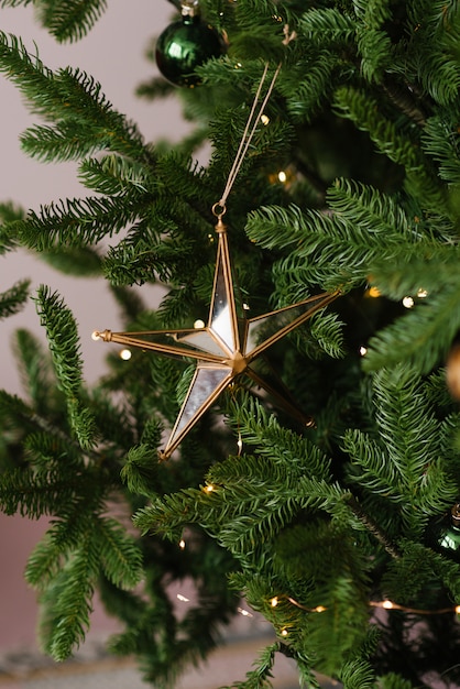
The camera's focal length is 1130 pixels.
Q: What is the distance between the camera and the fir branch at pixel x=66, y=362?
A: Roughly 682 mm.
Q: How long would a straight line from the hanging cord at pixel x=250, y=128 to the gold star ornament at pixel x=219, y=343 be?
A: Roughly 138 mm.
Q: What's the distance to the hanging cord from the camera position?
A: Roughly 706 mm.
